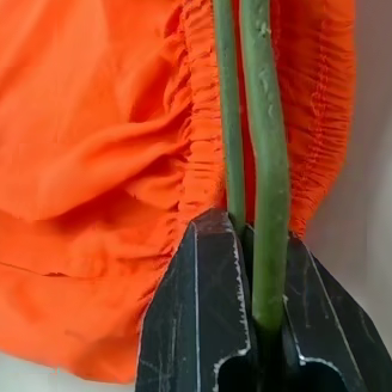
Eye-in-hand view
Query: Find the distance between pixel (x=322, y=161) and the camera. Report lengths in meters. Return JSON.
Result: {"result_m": 0.106}
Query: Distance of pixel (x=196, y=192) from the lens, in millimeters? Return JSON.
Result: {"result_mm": 109}
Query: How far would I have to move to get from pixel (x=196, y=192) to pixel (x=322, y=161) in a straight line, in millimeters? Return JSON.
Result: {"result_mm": 29}
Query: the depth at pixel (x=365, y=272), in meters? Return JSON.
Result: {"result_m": 0.119}
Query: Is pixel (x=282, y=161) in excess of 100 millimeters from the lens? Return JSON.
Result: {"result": false}
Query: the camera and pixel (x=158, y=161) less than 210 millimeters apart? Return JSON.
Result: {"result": true}
